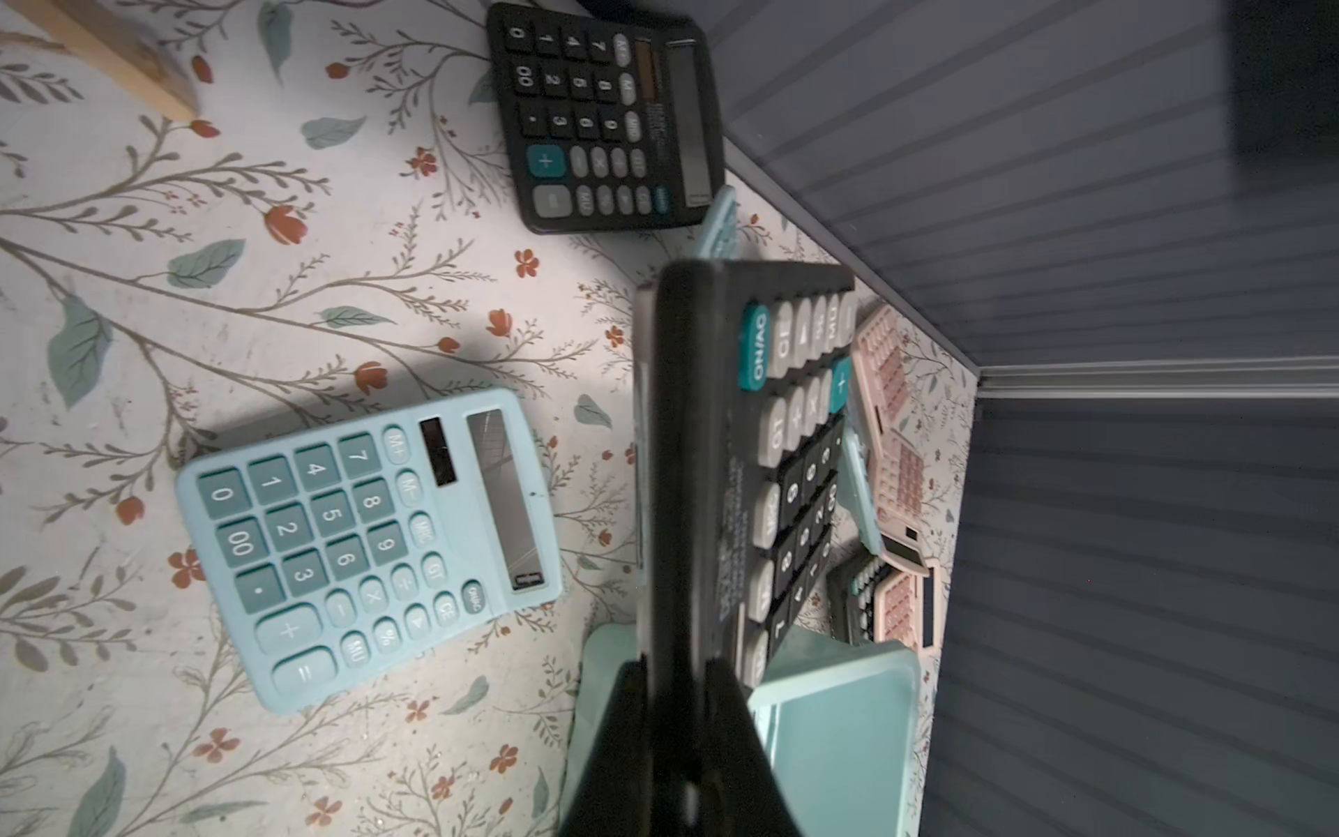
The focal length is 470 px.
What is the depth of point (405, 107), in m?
0.249
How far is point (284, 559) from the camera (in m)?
0.213
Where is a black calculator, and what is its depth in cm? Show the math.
Location: (607, 91)
Endpoints: (501, 119), (718, 109)
Apparent size = √((718 - 501)² + (119 - 109)²) = 217 px
Physical size ≈ 14.5 cm
Distance from the camera = focal length × physical size / apparent size = 470 × 14.5 / 217 = 31.4 cm
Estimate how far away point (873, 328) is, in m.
0.498
